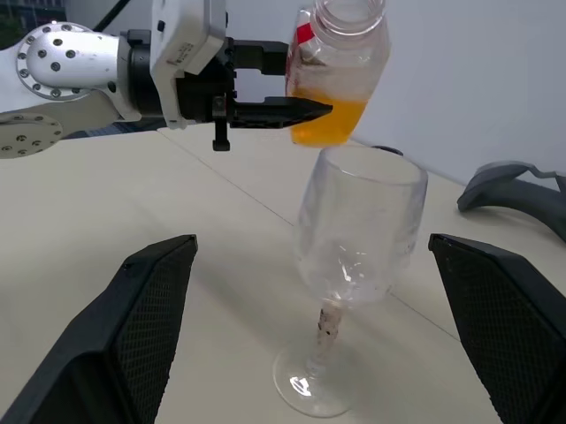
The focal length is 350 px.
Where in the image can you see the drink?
[330,118]

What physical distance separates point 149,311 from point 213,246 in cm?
31.7

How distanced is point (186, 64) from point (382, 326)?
26.1 cm

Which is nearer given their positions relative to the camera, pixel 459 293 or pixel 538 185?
pixel 459 293

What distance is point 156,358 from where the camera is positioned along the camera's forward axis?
0.07m

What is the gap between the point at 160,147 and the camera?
62.1 cm

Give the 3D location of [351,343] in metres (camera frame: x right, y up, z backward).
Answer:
(0.059, -0.109, -0.288)

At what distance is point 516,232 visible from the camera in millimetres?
488

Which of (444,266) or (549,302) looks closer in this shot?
(549,302)

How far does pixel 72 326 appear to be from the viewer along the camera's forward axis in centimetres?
6.1

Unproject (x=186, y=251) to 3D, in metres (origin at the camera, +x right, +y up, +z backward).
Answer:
(-0.026, -0.011, -0.094)

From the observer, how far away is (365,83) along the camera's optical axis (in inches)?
8.83

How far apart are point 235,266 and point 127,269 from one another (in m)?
0.28

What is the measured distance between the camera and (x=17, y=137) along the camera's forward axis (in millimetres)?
227

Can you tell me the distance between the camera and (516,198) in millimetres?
502

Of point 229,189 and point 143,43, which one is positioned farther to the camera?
point 229,189

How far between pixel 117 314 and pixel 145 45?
21.1 cm

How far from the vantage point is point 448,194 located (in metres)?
0.57
